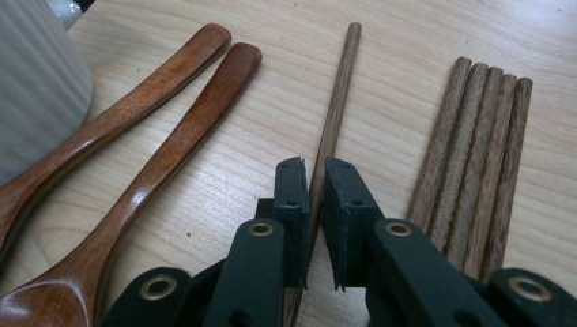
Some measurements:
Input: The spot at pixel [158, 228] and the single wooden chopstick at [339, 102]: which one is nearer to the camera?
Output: The spot at pixel [158, 228]
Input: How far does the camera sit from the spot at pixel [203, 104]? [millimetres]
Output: 126 millimetres
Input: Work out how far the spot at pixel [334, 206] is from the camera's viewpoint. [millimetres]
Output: 81 millimetres
